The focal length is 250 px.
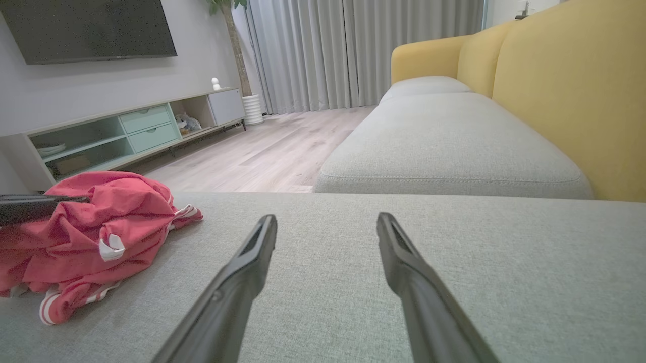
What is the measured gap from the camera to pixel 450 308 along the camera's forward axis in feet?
0.210

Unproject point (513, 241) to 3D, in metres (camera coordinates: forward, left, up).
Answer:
(0.236, -0.184, -0.039)

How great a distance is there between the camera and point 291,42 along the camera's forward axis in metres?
3.392

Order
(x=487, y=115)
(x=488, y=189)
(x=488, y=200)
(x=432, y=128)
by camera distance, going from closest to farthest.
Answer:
(x=488, y=200) < (x=488, y=189) < (x=432, y=128) < (x=487, y=115)

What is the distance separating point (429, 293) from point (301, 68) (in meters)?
3.968

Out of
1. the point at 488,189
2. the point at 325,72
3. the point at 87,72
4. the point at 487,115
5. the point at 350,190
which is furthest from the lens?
the point at 325,72

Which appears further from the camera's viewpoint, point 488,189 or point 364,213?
point 488,189

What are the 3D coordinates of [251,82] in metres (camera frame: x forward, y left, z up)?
(3.631, 1.065, 1.755)

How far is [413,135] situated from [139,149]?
206.7 centimetres

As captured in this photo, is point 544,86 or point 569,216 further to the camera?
point 544,86

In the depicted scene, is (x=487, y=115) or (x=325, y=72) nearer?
(x=487, y=115)

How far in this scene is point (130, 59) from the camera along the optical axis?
204.6 centimetres

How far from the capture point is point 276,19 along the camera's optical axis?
10.855 feet

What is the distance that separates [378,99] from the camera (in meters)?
3.403

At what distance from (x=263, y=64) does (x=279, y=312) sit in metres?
4.144

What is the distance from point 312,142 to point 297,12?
7.369ft

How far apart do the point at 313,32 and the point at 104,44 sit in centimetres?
235.8

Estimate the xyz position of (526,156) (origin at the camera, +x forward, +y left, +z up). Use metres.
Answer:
(0.473, -0.395, 0.088)

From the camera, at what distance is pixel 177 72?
248.3 cm

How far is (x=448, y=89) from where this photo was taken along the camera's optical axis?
1.454m

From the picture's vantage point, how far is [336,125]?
262.0cm

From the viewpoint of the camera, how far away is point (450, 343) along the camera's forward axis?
0.057 m

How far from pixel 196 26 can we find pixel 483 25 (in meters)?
3.140
